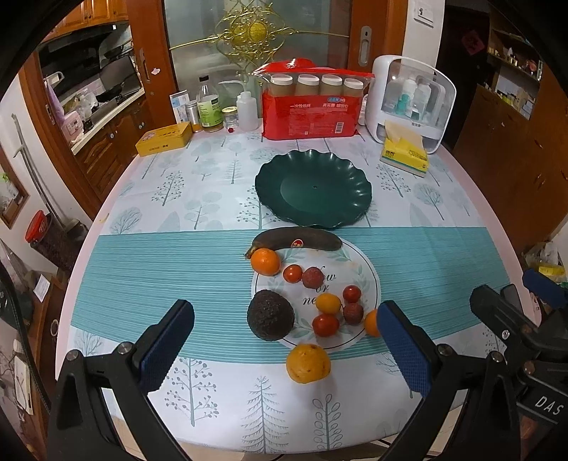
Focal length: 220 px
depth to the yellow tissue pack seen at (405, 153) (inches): 18.7
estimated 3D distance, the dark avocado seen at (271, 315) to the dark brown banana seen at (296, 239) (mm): 140
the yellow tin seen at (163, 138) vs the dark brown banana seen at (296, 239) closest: dark brown banana
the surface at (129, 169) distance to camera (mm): 544
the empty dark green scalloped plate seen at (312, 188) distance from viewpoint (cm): 44.8
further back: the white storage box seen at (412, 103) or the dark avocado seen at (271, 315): white storage box
